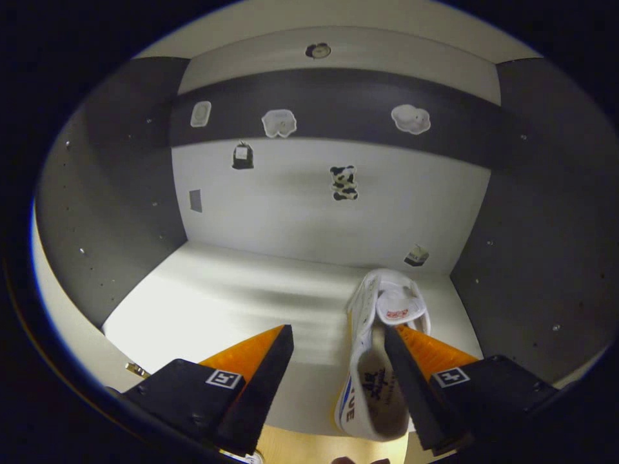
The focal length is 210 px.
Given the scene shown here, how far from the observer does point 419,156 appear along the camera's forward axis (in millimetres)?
219

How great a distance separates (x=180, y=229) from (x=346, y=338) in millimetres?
354

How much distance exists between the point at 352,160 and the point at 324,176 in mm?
45

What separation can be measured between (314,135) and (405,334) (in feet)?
0.845

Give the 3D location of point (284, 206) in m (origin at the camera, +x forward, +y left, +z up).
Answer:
(0.293, 0.036, 0.041)

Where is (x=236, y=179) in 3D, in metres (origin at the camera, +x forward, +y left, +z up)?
(0.286, 0.111, 0.088)

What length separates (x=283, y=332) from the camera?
13.5cm

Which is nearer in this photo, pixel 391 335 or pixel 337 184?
pixel 391 335

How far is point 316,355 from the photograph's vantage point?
0.176m

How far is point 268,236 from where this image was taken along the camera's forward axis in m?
0.324

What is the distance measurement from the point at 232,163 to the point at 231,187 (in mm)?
43

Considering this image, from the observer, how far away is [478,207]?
0.221 meters

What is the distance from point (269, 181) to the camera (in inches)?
10.99

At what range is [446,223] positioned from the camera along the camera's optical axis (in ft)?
0.817

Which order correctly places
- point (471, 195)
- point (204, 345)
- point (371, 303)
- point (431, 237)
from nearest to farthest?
point (371, 303) → point (204, 345) → point (471, 195) → point (431, 237)

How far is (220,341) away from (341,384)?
13.4 cm

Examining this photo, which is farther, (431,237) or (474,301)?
(431,237)

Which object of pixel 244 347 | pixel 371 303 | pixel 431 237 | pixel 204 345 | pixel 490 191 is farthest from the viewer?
pixel 431 237

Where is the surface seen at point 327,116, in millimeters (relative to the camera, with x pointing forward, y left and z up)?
(220, -19, 163)

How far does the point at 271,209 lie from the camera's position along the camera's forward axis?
0.984 ft

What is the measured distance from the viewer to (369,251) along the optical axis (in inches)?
11.79

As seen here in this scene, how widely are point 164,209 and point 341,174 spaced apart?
0.992ft

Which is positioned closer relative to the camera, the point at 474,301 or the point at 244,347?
the point at 244,347
